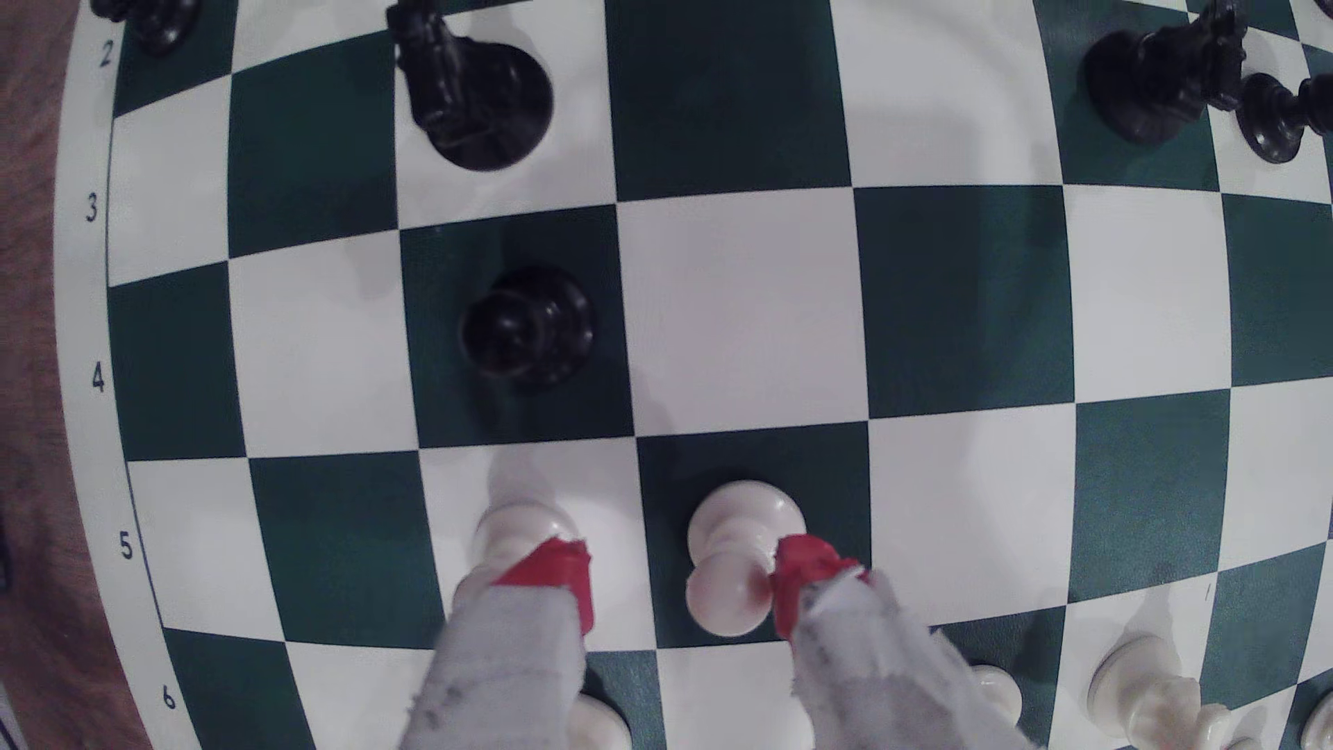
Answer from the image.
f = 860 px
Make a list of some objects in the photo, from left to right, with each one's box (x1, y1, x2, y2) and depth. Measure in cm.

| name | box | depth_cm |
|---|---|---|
| green and white chessboard | [55, 0, 1333, 750] | 13.1 |
| black chess pawn | [386, 0, 553, 171] | 10.9 |
| black chess pawn | [460, 267, 595, 387] | 10.8 |
| white chess pawn | [971, 665, 1023, 726] | 13.6 |
| black chess pawn | [1084, 0, 1248, 144] | 11.1 |
| black chess pawn | [1236, 73, 1333, 163] | 11.8 |

